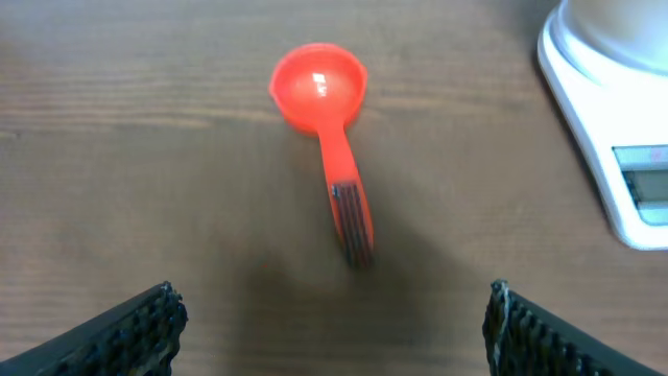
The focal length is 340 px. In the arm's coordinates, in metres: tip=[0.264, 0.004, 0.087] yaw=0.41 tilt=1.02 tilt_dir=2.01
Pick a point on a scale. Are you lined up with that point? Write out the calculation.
Scale: pixel (611, 94)
Where the gripper would land if lowered vertically: (340, 349)
Gap right in the image ≈ 0.180 m
Gap up in the image ≈ 0.152 m
Image right, in the arm's axes = (cos(yaw), sin(yaw)) = (cos(0.41), sin(0.41)) = (0.917, 0.399)
Image up, in the arm's axes = (-sin(yaw), cos(yaw)) = (-0.399, 0.917)
Move = gap right × image right + gap up × image up = 0.180 × (0.917, 0.399) + 0.152 × (-0.399, 0.917) = (0.104, 0.211) m
New position = tip + move = (0.264, 0.004) + (0.104, 0.211) = (0.368, 0.215) m
Distance to move = √(0.104² + 0.211²) = 0.235 m
Lined up (within 0.02 m)? 0.235 ≥ 0.02, so no
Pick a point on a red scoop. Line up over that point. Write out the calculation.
Red scoop: pixel (318, 79)
Where the gripper would land if lowered vertically: (340, 349)
Gap right in the image ≈ -0.017 m
Gap up in the image ≈ 0.181 m
Image right, in the arm's axes = (cos(yaw), sin(yaw)) = (cos(0.41), sin(0.41)) = (0.917, 0.399)
Image up, in the arm's axes = (-sin(yaw), cos(yaw)) = (-0.399, 0.917)
Move = gap right × image right + gap up × image up = -0.017 × (0.917, 0.399) + 0.181 × (-0.399, 0.917) = (-0.088, 0.159) m
New position = tip + move = (0.264, 0.004) + (-0.088, 0.159) = (0.176, 0.163) m
Distance to move = √((-0.088)² + 0.159²) = 0.182 m
Already lined up (within 0.02 m)? 0.182 ≥ 0.02, so no
